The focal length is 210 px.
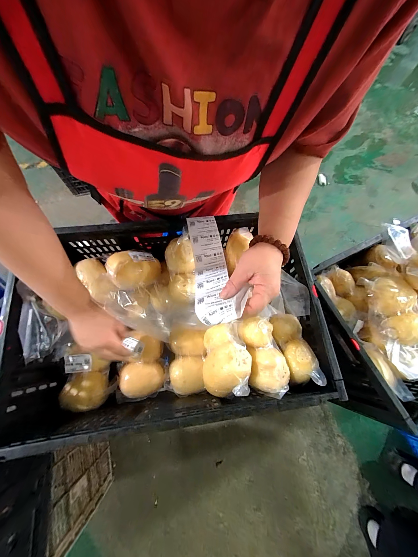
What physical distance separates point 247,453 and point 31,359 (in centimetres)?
92.0

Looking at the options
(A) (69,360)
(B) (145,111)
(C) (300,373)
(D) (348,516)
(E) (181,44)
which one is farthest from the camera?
(D) (348,516)

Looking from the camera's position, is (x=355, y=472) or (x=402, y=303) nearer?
(x=402, y=303)

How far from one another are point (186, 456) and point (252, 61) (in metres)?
1.29

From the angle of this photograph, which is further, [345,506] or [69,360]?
[345,506]

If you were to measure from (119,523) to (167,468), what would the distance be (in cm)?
22.9

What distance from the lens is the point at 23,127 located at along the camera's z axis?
0.599 ft

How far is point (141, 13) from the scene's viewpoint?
5.29 inches

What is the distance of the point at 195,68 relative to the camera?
0.17 meters

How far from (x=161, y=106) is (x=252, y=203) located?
1.30 m

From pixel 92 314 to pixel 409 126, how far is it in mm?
2659

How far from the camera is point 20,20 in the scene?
5.09 inches

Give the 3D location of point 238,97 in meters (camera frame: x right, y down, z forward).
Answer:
(0.026, -0.160, 0.186)

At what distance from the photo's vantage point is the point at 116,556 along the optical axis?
79.7 cm

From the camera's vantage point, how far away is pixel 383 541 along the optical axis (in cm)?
85.7

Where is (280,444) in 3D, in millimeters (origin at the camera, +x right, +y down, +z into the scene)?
(334, 774, 978)

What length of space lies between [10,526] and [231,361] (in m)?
0.50

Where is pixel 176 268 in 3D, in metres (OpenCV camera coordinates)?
(-0.074, -0.022, 0.474)

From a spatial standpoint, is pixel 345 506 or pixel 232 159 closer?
pixel 232 159

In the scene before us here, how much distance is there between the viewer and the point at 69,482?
0.67 meters

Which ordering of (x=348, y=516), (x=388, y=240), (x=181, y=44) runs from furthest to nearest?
(x=348, y=516) > (x=388, y=240) > (x=181, y=44)

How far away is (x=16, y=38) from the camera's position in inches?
5.31

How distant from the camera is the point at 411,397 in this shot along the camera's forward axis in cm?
44.7
